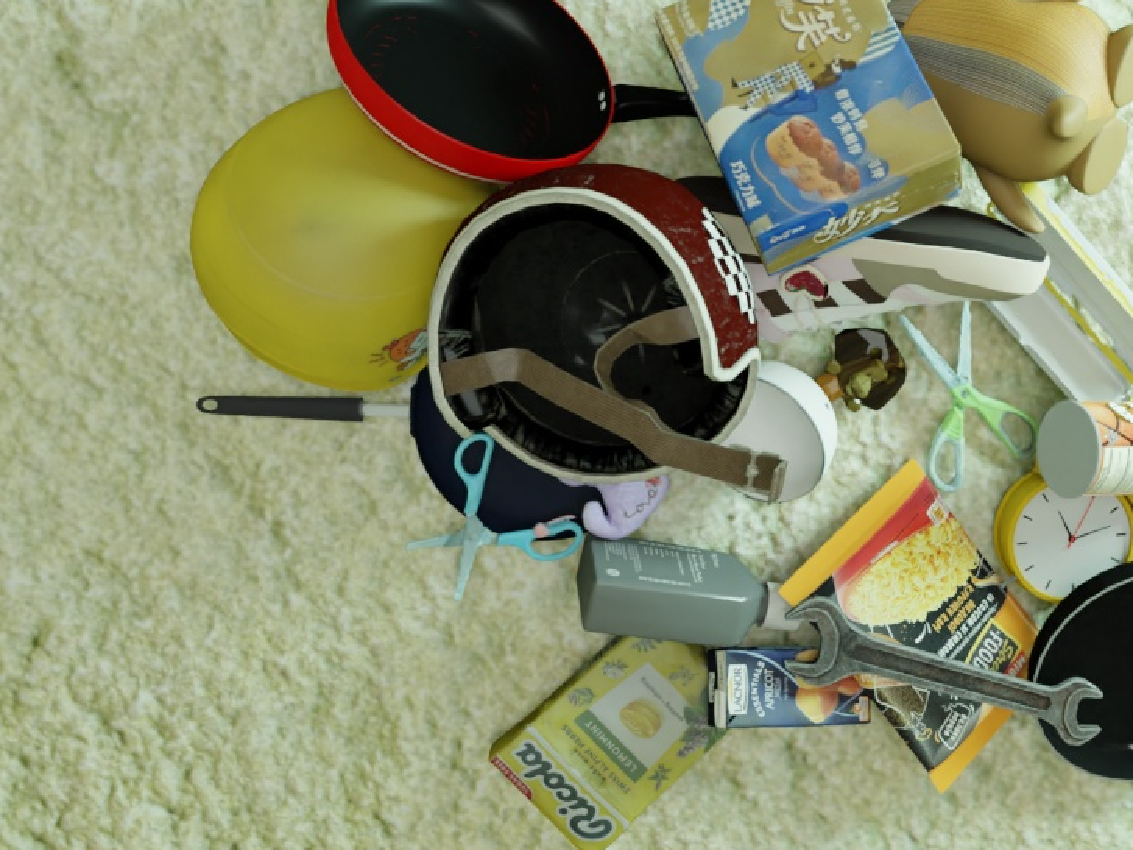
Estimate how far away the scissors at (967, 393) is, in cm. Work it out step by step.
Edge pixels: (906, 316), (942, 492)
Actual size across the view ≈ 14.6 cm
Size in the image = √((942 − 906)² + (492 − 316)²) = 180 px
Focal length ≈ 1430 px
Depth = focal length × actual size / size in the image = 1430 × 14.6 / 180 = 116.0 cm
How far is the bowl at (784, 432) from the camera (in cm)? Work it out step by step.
Edge pixels: (827, 395), (778, 499)
Actual size across the view ≈ 9.0 cm
Size in the image = √((827 − 778)² + (499 − 395)²) = 115 px
Depth = focal length × actual size / size in the image = 1430 × 9.0 / 115 = 111.9 cm
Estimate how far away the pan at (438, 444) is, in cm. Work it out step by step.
Edge pixels: (198, 402), (600, 498)
Actual size across the view ≈ 32.0 cm
Size in the image = √((600 − 198)² + (498 − 402)²) = 413 px
Depth = focal length × actual size / size in the image = 1430 × 32.0 / 413 = 110.8 cm
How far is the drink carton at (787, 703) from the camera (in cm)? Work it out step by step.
Edge pixels: (708, 691), (863, 687)
Actual size across the view ≈ 12.3 cm
Size in the image = √((863 − 708)² + (691 − 687)²) = 155 px
Depth = focal length × actual size / size in the image = 1430 × 12.3 / 155 = 113.5 cm
